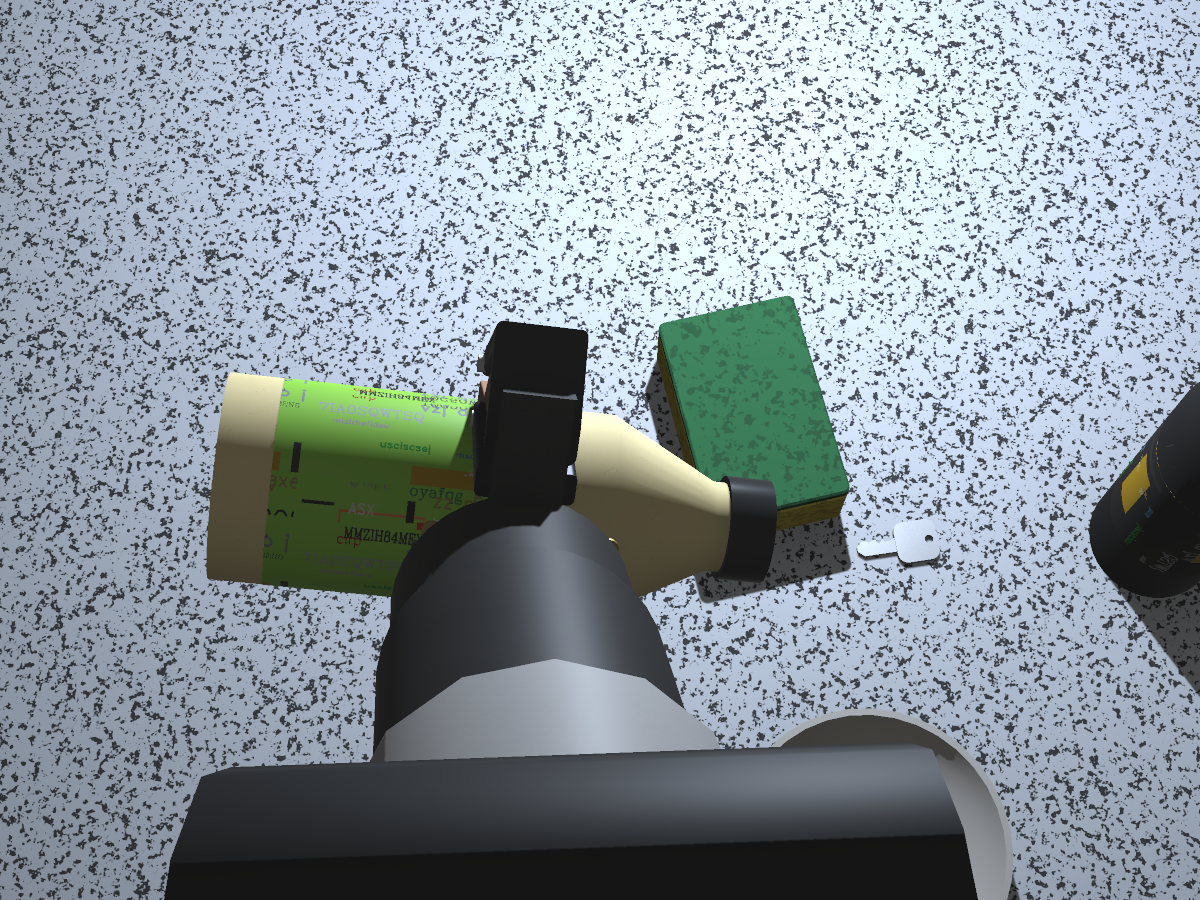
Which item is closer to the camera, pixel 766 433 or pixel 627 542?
pixel 627 542

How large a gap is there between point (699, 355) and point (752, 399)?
0.109 feet

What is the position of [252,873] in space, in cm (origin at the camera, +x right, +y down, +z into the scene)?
(-4.6, 5.6, 24.2)

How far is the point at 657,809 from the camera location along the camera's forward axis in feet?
0.826

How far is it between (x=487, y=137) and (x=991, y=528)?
1.070ft

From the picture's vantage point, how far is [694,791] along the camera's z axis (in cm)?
25.6

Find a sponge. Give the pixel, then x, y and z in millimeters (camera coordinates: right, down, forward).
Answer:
(754, 405), at (73, -21, 858)

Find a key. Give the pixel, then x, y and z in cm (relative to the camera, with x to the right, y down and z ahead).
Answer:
[906, 543], at (14.6, 4.5, 87.3)

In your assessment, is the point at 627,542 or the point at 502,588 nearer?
the point at 502,588

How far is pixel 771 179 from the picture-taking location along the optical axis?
942mm

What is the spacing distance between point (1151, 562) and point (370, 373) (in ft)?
1.255

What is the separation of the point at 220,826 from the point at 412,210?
0.709 meters

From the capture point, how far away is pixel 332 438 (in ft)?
1.604

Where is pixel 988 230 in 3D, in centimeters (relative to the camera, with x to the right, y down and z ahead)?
(19.8, -11.2, 93.2)

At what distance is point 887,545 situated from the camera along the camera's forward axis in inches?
34.37

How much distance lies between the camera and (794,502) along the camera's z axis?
84.2 cm

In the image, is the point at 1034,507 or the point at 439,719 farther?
the point at 1034,507

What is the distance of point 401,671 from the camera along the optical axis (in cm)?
36.5

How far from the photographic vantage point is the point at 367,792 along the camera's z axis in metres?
0.259
